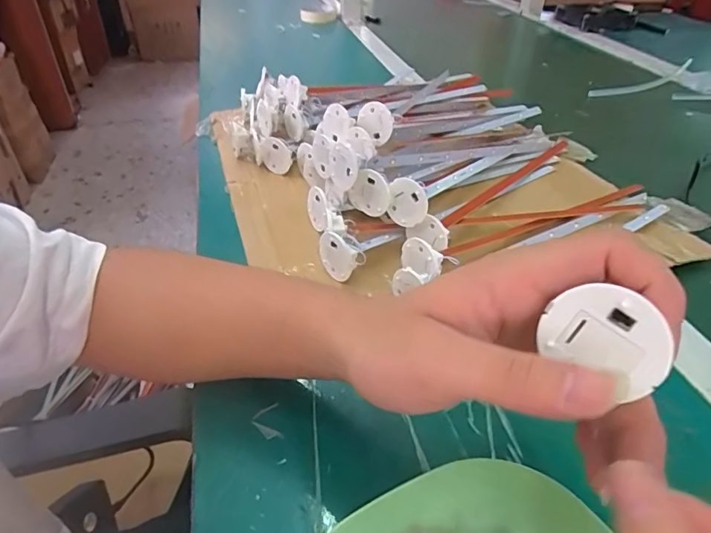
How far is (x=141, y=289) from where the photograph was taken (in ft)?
0.956

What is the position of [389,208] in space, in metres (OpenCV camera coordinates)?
(0.027, -0.047, 0.403)

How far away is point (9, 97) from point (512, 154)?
2471mm

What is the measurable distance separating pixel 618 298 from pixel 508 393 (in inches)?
1.77

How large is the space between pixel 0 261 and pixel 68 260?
38 mm

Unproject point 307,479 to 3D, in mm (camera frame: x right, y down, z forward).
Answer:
(-26, 114, 264)

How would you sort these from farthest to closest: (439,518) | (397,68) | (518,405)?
(397,68)
(439,518)
(518,405)

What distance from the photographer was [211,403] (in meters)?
0.297

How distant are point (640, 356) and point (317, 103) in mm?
501

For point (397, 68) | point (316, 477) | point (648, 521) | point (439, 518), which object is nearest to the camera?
point (648, 521)

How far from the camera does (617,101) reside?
75.0cm

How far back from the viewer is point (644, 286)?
15.4 centimetres

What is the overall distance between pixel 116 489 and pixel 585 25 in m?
1.245

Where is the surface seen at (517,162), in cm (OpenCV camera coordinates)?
(17.9, -11.5, 54.4)

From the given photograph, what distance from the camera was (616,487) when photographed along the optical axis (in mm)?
139

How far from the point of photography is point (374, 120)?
457mm

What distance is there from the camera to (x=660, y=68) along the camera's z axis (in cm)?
86.4

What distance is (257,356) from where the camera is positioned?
0.252 metres

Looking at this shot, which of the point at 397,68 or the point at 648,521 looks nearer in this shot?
the point at 648,521

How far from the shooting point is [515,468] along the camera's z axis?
233 millimetres

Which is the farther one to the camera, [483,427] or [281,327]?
[483,427]

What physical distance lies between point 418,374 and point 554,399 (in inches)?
1.67
